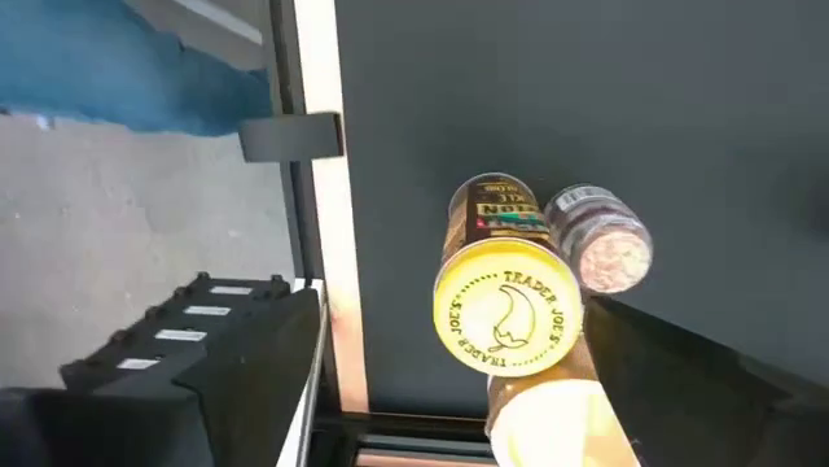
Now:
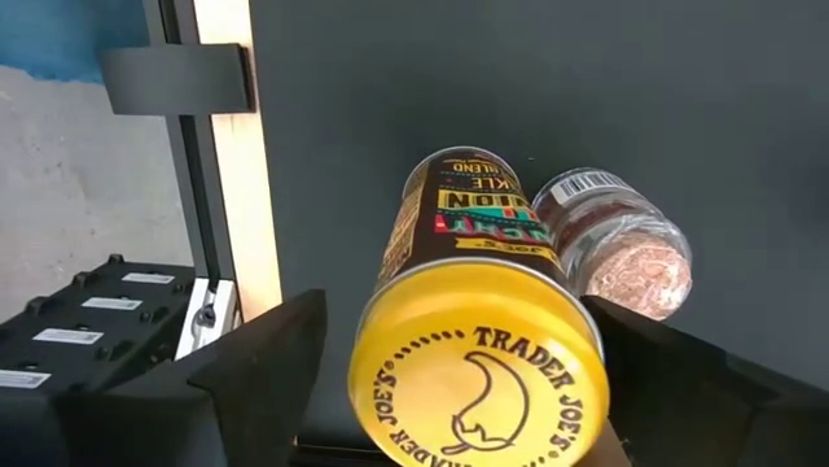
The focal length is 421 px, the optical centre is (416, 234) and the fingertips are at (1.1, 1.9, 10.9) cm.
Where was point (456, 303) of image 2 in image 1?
[492, 259]
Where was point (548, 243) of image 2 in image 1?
[547, 231]
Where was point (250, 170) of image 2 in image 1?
[339, 196]
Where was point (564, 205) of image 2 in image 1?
[565, 210]
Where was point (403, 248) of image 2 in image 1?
[458, 238]
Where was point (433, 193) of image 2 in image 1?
[473, 206]
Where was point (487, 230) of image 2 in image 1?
[509, 225]
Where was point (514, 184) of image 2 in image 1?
[529, 198]
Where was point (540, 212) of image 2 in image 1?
[550, 216]
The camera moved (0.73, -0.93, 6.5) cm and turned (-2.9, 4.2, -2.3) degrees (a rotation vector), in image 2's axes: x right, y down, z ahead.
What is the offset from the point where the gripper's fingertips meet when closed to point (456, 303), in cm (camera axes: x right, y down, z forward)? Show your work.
In image 1: (492, 259)
Lens distortion: small
Without the rotation = (492, 259) rotated by (2.9, -4.2, 2.3) degrees = (460, 240)
Parallax in y = 240 − 303 = -63 px
Pixels from centre = 240 − 234 = 6 px
Depth = (focal length × move down − pixels from centre × move ahead) ÷ parallax = (421 × (-0.93) − 6 × 6.5) ÷ (-63) = (-391.53 − 39) ÷ (-63) = -430.53 ÷ (-63) = 6.8 cm
Right of the camera = (x − centre x) × depth ÷ focal length = (456 − 416) × 6.8 ÷ 421 = 0.6 cm
Down from the camera = (y − centre y) × depth ÷ focal length = (303 − 234) × 6.8 ÷ 421 = 1.1 cm
Offset = (right, down, depth) − fingertips = (0.6, 1.1, 6.8) − (1.1, 1.9, 10.9) = (-0.5, -0.8, -4.1) cm
Is that point where the fingertips would close? no
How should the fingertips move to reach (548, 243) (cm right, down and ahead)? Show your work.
In image 1: (547, 231)
Lens distortion: small
Without the rotation = (547, 231) rotated by (2.9, -4.2, 2.3) degrees = (514, 214)
Parallax in x = 514 − 548 = -34 px
Pixels from centre = 514 − 416 = 98 px
Depth = (focal length × move right − pixels from centre × move ahead) ÷ parallax = (421 × 0.73 − 98 × 6.5) ÷ (-34) = (307.33 − 637) ÷ (-34) = -329.67 ÷ (-34) = 9.7 cm
Right of the camera = (x − centre x) × depth ÷ focal length = (548 − 416) × 9.7 ÷ 421 = 3.0 cm
Down from the camera = (y − centre y) × depth ÷ focal length = (243 − 234) × 9.7 ÷ 421 = 0.2 cm
Offset = (right, down, depth) − fingertips = (3.0, 0.2, 9.7) − (1.1, 1.9, 10.9) = (1.9, -1.7, -1.2) cm
Is that point where the fingertips would close? no
